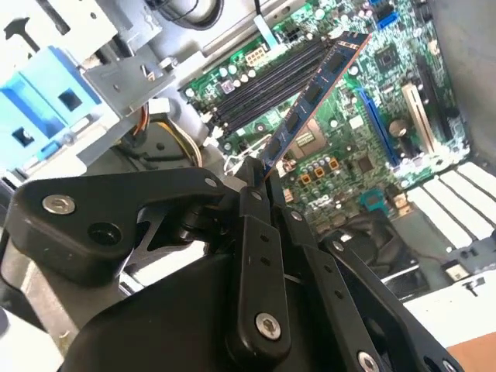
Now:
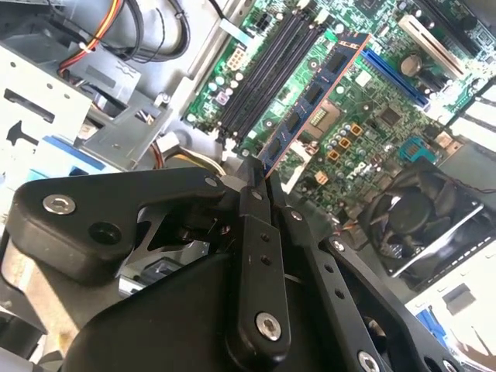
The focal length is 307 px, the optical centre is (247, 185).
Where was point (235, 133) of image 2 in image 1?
[225, 124]
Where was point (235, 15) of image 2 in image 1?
[269, 16]
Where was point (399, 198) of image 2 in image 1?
[349, 237]
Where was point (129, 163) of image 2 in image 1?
[126, 109]
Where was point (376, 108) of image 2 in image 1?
[356, 152]
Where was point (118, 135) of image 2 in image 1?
[119, 78]
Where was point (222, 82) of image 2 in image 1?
[233, 72]
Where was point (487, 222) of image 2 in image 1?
[415, 281]
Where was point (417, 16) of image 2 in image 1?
[418, 89]
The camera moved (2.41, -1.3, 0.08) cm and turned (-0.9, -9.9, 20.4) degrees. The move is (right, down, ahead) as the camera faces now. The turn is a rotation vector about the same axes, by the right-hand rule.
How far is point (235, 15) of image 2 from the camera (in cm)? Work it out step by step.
In image 1: (269, 16)
Lens distortion: small
With the camera's turn undone = (269, 16) rotated by (0.9, 9.9, -20.4) degrees = (260, 2)
Disparity in x = 260 − 235 = 25 px
Pixels from centre = 260 − 247 = 13 px
Depth = (focal length × move right − pixels from centre × move ahead) ÷ disparity = (307 × 2.41 − 13 × 0.08) ÷ 25 = (739.87 − 1.04) ÷ 25 = 738.83 ÷ 25 = 29.6 cm
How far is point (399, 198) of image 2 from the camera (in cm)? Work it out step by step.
In image 1: (349, 237)
Lens distortion: small
With the camera's turn undone = (349, 237) rotated by (0.9, 9.9, -20.4) degrees = (423, 184)
Disparity in x = 423 − 399 = 24 px
Pixels from centre = 423 − 247 = 176 px
Depth = (focal length × move right − pixels from centre × move ahead) ÷ disparity = (307 × 2.41 − 176 × 0.08) ÷ 24 = (739.87 − 14.08) ÷ 24 = 725.79 ÷ 24 = 30.2 cm
